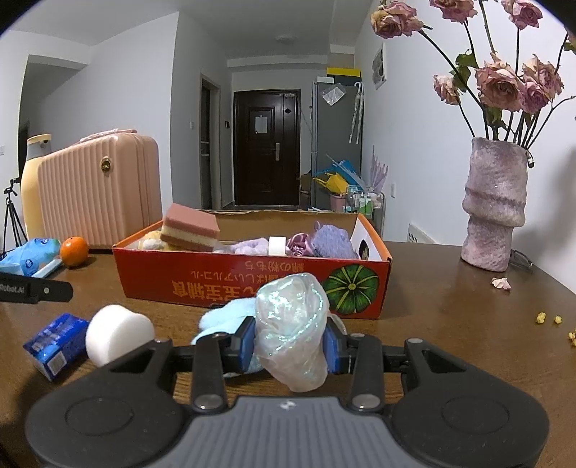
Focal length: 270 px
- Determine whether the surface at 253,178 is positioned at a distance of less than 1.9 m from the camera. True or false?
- False
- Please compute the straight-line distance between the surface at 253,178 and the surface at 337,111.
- 2.40 m
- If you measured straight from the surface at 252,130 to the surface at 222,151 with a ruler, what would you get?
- 0.77 m
